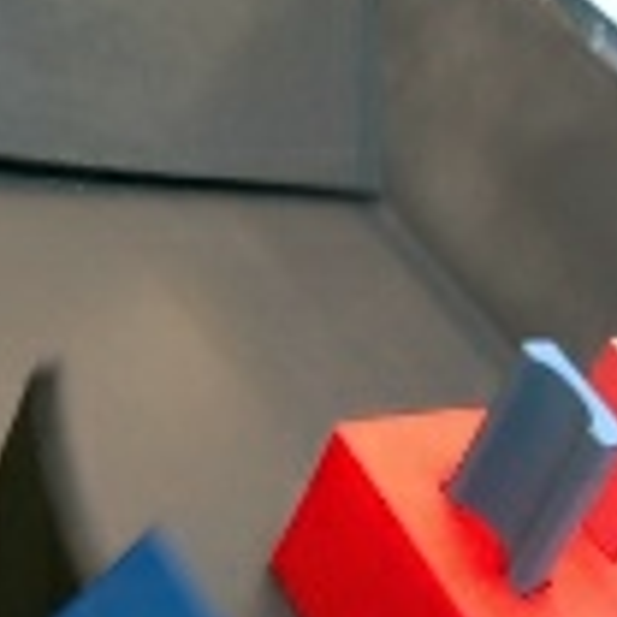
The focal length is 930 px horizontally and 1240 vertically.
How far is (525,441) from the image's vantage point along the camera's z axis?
0.309 meters

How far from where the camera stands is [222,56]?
0.522 m

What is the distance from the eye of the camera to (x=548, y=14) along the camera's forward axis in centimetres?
60.0

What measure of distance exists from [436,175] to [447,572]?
36.3cm

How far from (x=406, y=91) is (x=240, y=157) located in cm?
16.6

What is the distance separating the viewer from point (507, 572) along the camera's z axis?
0.999 feet

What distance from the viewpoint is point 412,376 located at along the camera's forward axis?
0.494m

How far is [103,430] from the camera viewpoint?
0.335 m

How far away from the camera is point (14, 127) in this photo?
0.409 meters

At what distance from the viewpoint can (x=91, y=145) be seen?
442 millimetres

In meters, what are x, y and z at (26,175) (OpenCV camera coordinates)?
(-0.122, -0.044, 0.419)

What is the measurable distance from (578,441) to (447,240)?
0.332 m

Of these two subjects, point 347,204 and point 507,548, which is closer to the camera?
point 507,548

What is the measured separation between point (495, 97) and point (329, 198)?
12.5 cm

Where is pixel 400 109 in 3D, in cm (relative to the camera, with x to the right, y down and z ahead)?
(6.6, -10.5, 64.3)

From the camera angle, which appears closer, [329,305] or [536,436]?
[536,436]

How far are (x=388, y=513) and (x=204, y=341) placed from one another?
0.134 meters

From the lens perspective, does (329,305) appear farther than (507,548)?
Yes

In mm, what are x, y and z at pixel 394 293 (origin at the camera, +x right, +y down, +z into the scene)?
(53, -7, 552)

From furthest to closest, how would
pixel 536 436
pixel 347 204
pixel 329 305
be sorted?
pixel 347 204 → pixel 329 305 → pixel 536 436

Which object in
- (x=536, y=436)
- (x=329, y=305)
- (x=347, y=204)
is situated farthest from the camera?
(x=347, y=204)

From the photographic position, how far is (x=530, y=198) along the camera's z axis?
592 millimetres

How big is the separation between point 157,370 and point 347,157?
269mm
